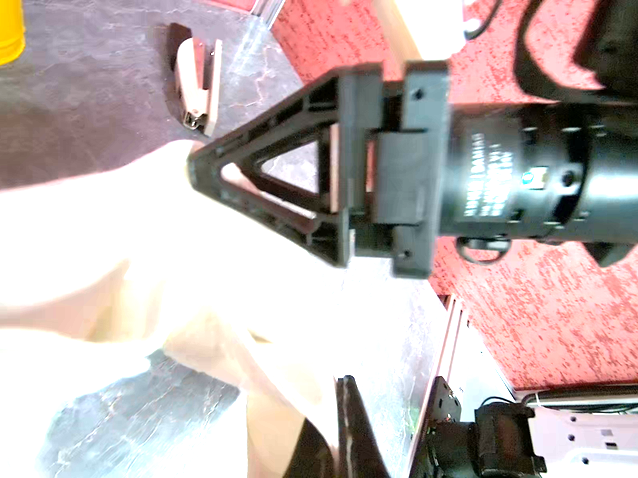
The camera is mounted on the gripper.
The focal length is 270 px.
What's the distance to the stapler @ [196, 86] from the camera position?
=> approx. 0.346 m
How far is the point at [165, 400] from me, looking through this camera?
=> approx. 0.231 m
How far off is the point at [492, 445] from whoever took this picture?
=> approx. 0.297 m
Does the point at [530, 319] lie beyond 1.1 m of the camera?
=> nope
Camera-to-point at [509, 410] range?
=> approx. 0.314 m
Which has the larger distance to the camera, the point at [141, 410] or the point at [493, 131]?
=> the point at [141, 410]
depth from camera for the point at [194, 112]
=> approx. 0.330 m
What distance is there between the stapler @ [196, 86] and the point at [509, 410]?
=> approx. 0.537 m
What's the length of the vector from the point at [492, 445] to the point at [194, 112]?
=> approx. 0.503 m
